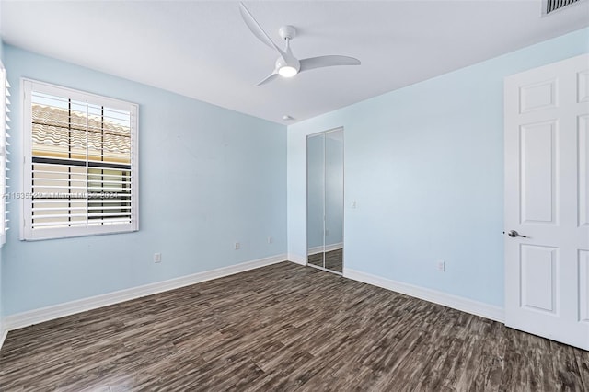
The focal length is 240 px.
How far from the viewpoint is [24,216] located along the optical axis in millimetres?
2428

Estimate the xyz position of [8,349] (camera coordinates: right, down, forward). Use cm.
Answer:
(-246, 132, 209)

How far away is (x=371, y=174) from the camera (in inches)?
145

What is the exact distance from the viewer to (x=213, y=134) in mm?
3922

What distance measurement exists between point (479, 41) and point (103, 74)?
4.08m

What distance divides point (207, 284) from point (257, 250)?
1.11 m

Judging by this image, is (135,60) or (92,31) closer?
(92,31)

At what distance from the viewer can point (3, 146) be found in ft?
7.20

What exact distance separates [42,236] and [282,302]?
2686 millimetres

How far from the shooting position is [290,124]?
4992mm

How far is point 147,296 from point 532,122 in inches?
185

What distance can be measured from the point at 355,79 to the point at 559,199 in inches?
92.2

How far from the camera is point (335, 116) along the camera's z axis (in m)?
4.18

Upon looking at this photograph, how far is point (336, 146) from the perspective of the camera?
14.4 ft

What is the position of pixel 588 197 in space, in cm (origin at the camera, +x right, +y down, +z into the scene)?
(246, 1, 204)

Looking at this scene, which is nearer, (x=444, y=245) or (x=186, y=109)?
(x=444, y=245)

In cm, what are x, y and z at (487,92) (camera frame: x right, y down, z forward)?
(210, -113, 265)

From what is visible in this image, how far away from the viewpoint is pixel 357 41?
2.30 meters

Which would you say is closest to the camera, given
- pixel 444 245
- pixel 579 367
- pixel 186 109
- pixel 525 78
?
pixel 579 367

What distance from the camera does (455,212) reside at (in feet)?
9.43

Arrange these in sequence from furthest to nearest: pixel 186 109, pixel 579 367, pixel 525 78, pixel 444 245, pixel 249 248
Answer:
pixel 249 248
pixel 186 109
pixel 444 245
pixel 525 78
pixel 579 367

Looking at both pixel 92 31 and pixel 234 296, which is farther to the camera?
pixel 234 296

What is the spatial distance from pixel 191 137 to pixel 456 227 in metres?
3.77
